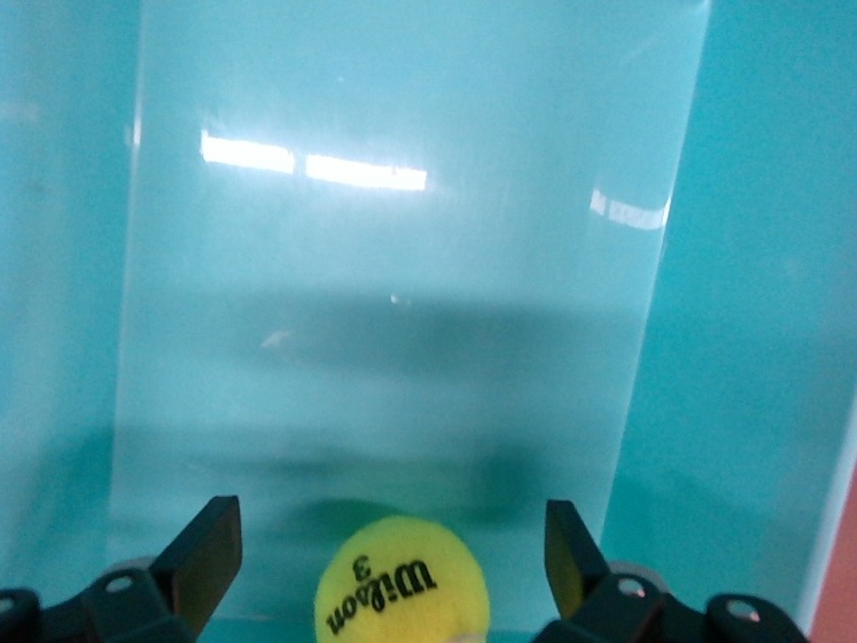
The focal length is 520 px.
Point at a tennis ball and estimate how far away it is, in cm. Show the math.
Position in the image: (403, 582)
Endpoints: (320, 579), (484, 579)
Apparent size = 484 - 320 = 164 px
True size ≈ 5.6 cm
Distance from the camera = focal length × true size / apparent size = 520 × 5.6 / 164 = 17.8 cm
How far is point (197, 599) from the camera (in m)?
0.121
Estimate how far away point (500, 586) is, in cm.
24.0
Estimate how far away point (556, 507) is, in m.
0.140
